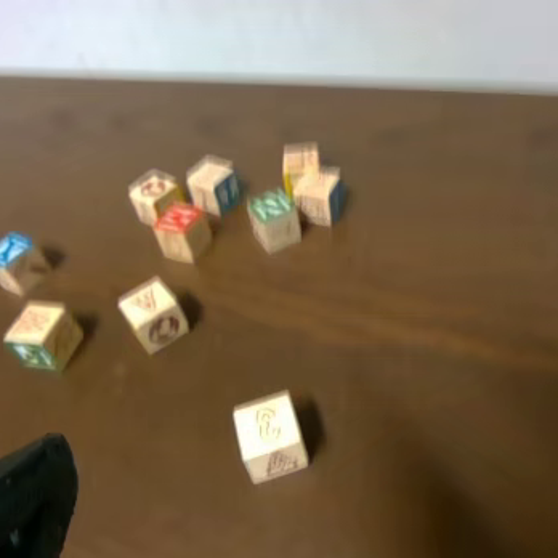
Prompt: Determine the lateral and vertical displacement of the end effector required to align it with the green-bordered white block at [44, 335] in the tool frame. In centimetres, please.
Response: 17.6 centimetres to the left and 9.2 centimetres down

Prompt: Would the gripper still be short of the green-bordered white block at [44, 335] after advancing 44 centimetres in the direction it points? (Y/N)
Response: N

